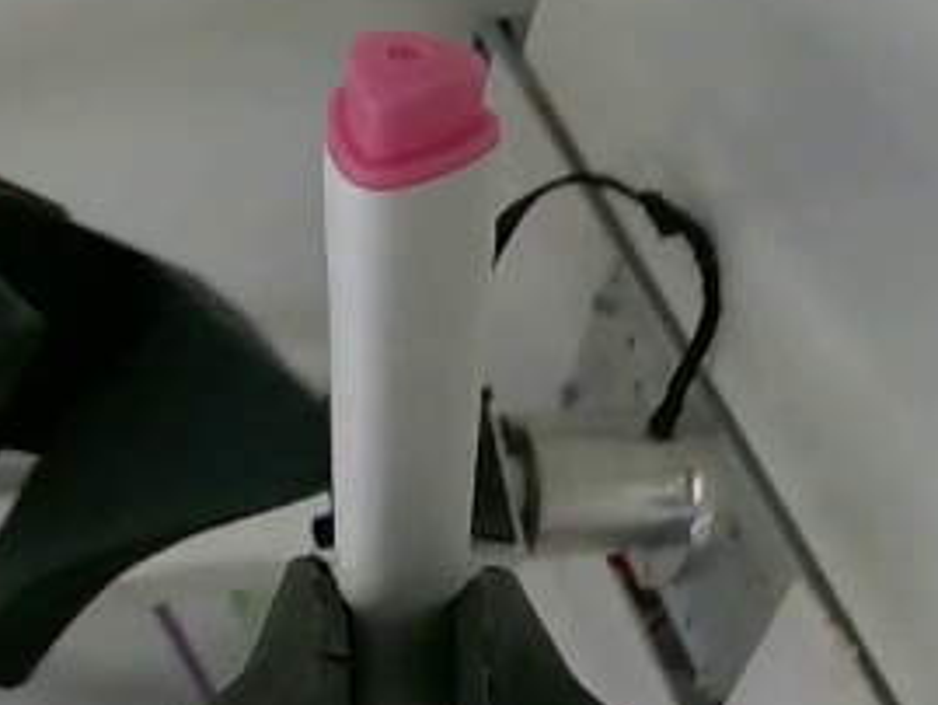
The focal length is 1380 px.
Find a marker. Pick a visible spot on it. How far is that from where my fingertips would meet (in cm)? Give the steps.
Where the fingertips would meet: at (411, 583), depth ~ 14.9 cm
Marker: at (406, 120), depth ~ 9.4 cm
Forward = object depth - fingertip depth = 9.4 - 14.9 = -5.5 cm
Right of the fingertips ~ 0.1 cm
Down from the fingertips ~ -3.9 cm
Total distance = sqrt(forward**2 + right**2 + down**2) = sqrt((-5.5)**2 + 0.1**2 + (-3.9)**2) = 6.7 cm
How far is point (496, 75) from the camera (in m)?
0.808
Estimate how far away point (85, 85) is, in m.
0.815
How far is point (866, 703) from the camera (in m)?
0.503
